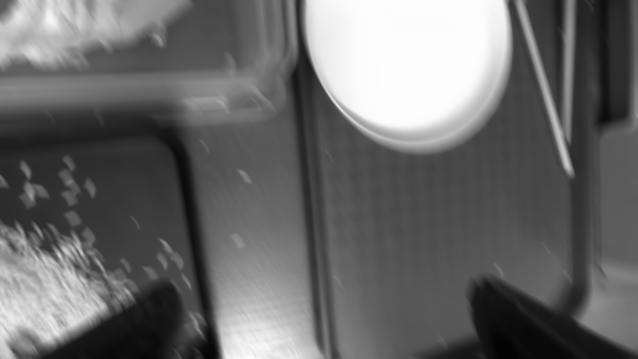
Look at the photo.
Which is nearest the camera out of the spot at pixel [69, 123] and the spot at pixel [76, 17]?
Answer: spot at pixel [76, 17]
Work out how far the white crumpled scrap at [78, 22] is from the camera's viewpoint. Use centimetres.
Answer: 18.1
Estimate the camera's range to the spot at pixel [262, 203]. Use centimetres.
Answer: 26.0
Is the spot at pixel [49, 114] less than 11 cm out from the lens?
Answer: No
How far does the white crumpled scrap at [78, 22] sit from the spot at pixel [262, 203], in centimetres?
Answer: 15.3
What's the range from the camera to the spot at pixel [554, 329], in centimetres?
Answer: 6.4
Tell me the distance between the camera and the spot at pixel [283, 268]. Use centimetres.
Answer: 26.8
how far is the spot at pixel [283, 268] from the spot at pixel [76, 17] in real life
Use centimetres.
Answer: 20.3
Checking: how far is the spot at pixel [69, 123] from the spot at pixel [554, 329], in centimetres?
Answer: 25.9
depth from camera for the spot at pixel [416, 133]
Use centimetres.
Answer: 28.9
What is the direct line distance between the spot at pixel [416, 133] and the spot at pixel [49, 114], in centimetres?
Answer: 26.0
